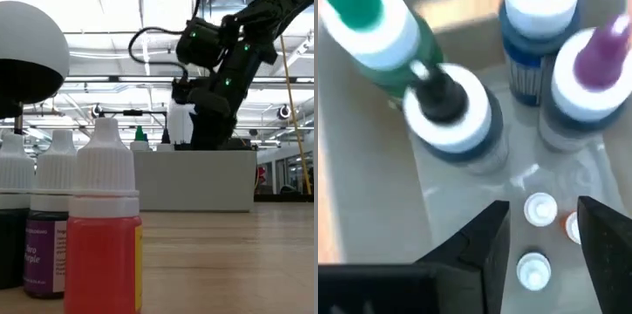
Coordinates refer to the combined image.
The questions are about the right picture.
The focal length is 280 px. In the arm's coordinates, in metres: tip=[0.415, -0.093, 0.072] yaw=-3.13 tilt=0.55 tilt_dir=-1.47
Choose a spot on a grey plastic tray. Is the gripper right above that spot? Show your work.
Grey plastic tray: pixel (359, 209)
Spot straight below the gripper: (540, 207)
Error right in the picture ≈ -0.079 m
Error up in the picture ≈ -0.002 m
Picture right, in the arm's axes = (cos(yaw), sin(yaw)) = (cos(-3.13), sin(-3.13)) = (-1.000, -0.012)
Picture up, in the arm's axes = (-sin(yaw), cos(yaw)) = (0.012, -1.000)
Move = error right · picture right + error up · picture up = -0.079 · (-1.000, -0.012) + (-0.002) · (0.012, -1.000) = (0.079, 0.003) m
Goal = tip + move = (0.415, -0.093) + (0.079, 0.003) = (0.494, -0.090) m
Distance to move = √(0.079² + 0.003²) = 0.079 m
Lined up (within 0.02 m)? 0.079 ≥ 0.02, so no
